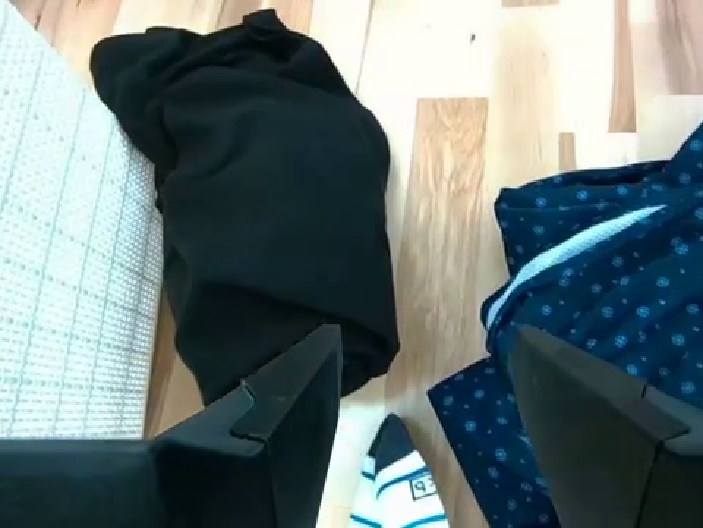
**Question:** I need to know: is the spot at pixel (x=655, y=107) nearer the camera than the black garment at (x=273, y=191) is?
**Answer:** nope

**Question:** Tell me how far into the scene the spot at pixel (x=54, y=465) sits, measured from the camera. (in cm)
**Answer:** approximately 3.6 centimetres

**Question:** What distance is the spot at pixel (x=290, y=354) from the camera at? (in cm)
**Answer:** approximately 8.9 centimetres

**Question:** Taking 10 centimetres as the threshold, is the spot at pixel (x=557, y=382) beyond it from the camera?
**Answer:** nope

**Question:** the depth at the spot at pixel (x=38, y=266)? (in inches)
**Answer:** approximately 8.7 inches

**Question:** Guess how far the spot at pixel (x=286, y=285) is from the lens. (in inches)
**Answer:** approximately 8.0 inches

